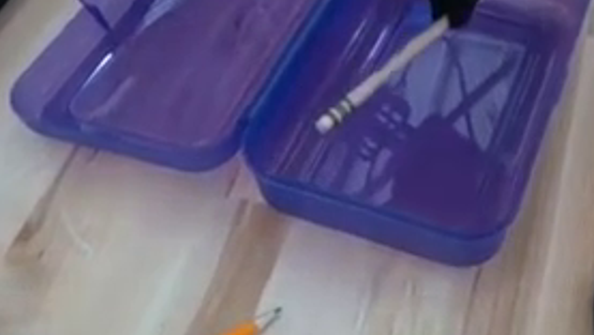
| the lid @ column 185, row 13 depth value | 467 mm. |
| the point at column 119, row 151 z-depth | 388 mm. |
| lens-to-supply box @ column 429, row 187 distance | 367 mm. |
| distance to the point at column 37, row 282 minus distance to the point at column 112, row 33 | -101 mm. |
